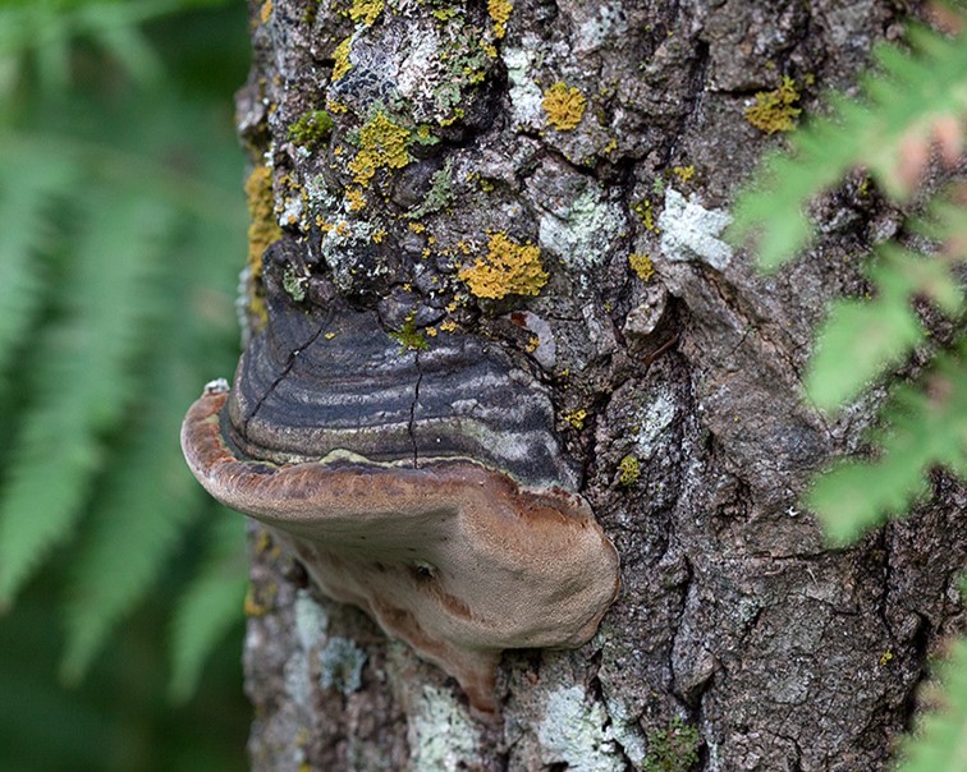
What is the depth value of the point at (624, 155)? 46.3 centimeters
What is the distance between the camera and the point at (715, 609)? 48.3 centimeters
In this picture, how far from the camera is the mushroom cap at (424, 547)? 48.3 centimeters
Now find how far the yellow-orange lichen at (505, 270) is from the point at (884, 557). 14.7 centimeters
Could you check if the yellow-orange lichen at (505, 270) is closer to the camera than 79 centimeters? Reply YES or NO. YES
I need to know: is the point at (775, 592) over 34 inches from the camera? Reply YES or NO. NO
